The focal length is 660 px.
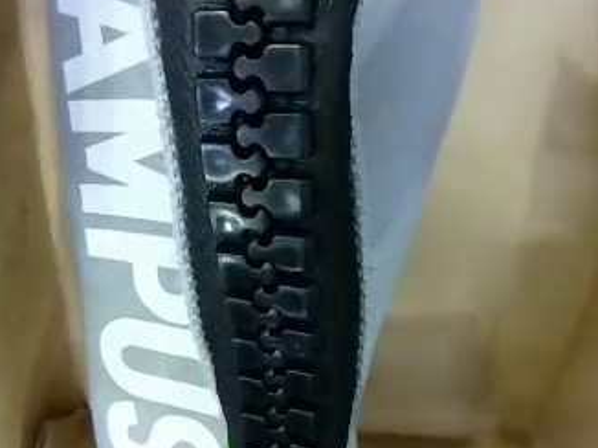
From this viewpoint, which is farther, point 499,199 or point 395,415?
point 395,415

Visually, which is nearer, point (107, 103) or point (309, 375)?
point (309, 375)

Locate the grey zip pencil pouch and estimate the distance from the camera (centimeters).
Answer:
(265, 168), 7.8 centimeters

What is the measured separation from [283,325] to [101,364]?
92 mm

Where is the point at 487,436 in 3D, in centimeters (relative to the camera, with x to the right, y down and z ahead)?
(7.8, 8.4, 25.4)

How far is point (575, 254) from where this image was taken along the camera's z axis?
20.6cm

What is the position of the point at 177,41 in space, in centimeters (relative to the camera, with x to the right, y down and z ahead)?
(-1.3, -2.1, 7.3)

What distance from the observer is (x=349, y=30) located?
7.1 centimetres

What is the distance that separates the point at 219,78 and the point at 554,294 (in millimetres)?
176

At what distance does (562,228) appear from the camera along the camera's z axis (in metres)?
0.201

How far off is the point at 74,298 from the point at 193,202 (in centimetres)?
14.9

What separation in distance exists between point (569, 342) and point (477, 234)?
0.198 feet

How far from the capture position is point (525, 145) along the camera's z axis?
187 mm

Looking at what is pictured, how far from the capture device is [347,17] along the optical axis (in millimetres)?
71

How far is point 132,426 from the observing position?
0.540ft

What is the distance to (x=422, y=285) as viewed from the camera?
8.51 inches

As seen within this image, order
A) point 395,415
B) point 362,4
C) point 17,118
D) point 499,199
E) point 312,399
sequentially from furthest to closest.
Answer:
point 395,415, point 499,199, point 17,118, point 312,399, point 362,4

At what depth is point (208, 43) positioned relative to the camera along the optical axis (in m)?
0.072
